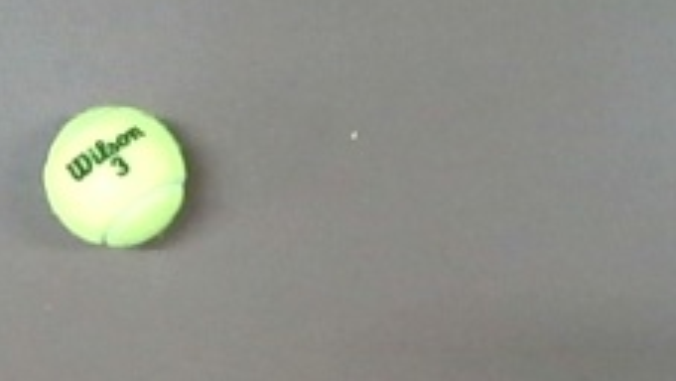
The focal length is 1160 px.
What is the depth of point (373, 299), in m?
0.607
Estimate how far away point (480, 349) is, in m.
0.609
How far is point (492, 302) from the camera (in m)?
0.605
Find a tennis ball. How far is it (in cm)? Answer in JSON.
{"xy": [114, 168], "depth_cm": 54.5}
